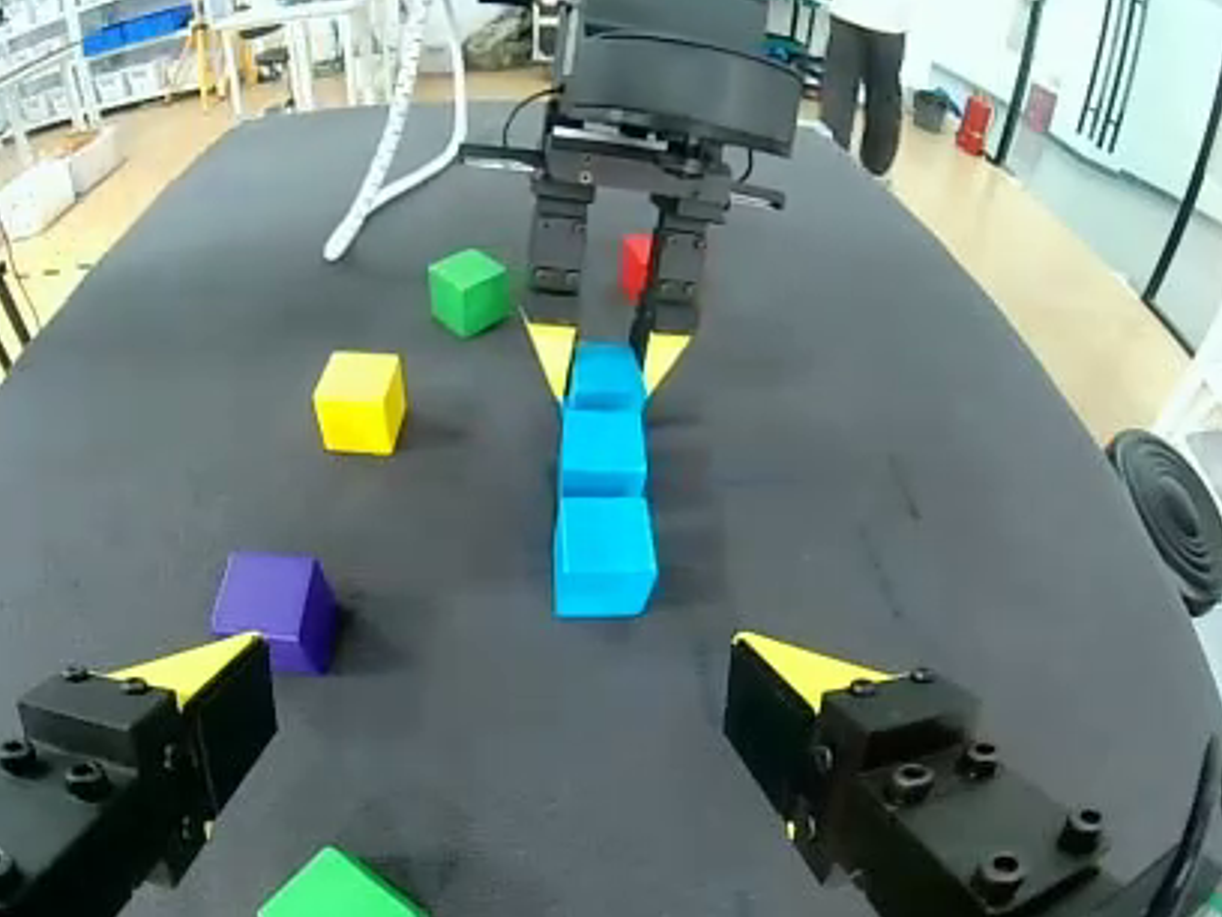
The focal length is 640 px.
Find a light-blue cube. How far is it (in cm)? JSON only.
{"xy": [606, 540], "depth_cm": 19.9}
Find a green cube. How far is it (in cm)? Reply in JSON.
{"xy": [465, 280], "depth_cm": 30.9}
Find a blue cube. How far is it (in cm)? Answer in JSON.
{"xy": [600, 459], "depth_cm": 22.6}
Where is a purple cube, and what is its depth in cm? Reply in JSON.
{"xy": [274, 594], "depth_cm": 18.0}
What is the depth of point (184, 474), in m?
0.252
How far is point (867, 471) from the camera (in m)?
0.260
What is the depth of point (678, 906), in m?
0.138
